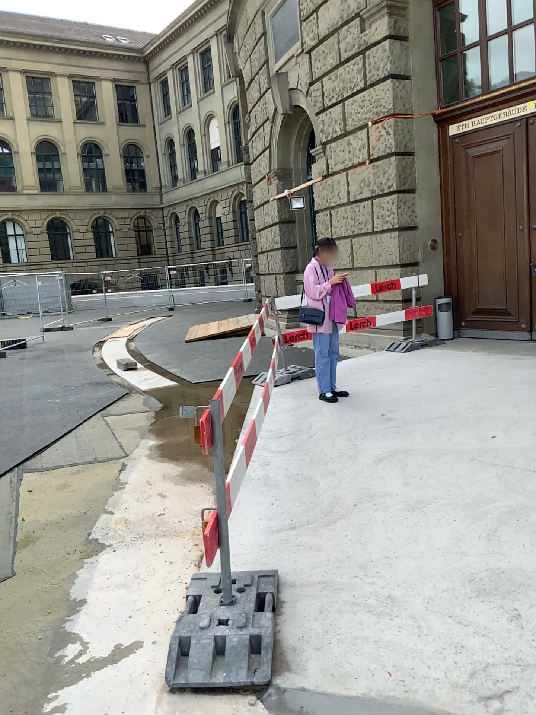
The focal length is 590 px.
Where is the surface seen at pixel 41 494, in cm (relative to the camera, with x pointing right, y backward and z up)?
(-178, -464, -109)

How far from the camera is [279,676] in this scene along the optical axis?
7.28 feet

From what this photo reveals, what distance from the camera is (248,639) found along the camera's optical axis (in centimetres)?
229

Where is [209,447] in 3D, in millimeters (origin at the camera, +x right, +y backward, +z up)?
(-246, -2449, -377)

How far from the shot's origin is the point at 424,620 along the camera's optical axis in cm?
246

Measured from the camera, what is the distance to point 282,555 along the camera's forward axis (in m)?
3.08

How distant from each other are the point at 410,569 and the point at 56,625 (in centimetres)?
167

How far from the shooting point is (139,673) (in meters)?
2.32

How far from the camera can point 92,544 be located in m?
3.50

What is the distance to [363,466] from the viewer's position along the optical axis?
4.18m

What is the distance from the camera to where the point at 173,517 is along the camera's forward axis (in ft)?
12.7

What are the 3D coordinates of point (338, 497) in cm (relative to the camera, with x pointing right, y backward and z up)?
(43, -372, -89)

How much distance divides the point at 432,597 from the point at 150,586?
138cm

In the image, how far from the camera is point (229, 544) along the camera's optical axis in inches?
122

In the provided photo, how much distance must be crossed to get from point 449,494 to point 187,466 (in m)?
2.17
